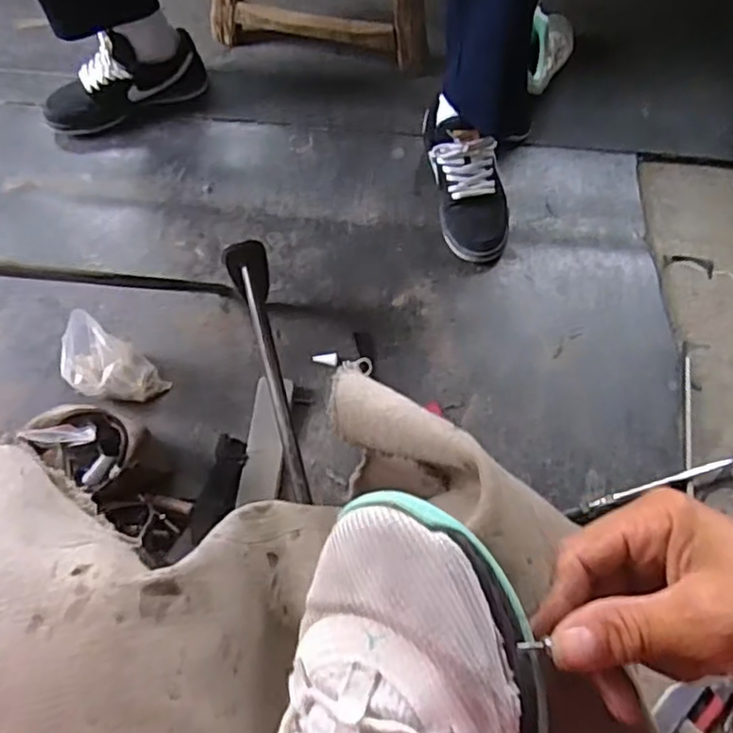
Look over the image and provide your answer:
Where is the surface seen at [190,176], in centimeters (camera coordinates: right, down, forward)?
(-26.2, -28.4, 97.9)

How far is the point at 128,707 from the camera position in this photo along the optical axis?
1.036ft

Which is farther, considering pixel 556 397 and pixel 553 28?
pixel 553 28

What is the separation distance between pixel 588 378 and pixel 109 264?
0.656 m

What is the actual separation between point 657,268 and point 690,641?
0.732 metres

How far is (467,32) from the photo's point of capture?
732 mm

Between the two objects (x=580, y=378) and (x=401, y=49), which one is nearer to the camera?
(x=580, y=378)

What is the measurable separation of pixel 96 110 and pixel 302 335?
46.2 centimetres

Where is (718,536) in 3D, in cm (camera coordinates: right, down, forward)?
(14.5, 7.0, 27.4)

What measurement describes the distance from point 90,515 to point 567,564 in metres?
0.294

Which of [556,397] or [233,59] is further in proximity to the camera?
[233,59]

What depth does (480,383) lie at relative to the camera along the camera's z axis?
2.770 ft

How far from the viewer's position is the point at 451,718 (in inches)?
10.01

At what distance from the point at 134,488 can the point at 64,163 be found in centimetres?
52.1

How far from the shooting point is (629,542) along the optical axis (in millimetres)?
286

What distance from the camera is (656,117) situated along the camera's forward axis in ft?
3.190

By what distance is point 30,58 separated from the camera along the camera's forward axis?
3.428 ft

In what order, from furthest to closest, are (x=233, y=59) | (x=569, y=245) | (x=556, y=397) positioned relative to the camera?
(x=233, y=59) → (x=569, y=245) → (x=556, y=397)

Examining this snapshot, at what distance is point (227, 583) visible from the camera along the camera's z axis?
1.310 ft

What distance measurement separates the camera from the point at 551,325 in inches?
34.19

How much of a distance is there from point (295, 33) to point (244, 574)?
2.963ft

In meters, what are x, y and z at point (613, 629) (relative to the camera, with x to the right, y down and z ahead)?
(0.099, 0.104, 0.268)

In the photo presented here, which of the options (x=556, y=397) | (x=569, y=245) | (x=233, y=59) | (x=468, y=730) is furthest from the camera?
(x=233, y=59)
